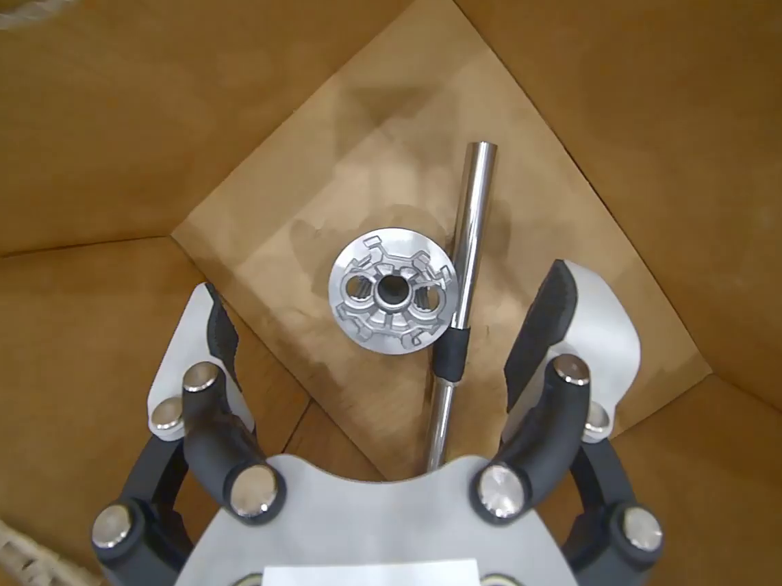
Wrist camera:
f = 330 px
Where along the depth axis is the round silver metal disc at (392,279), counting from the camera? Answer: 6.5 inches
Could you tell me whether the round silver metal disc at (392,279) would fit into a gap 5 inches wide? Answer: yes
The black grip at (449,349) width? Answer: 0.8 inches
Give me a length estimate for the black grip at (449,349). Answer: 1.2 inches
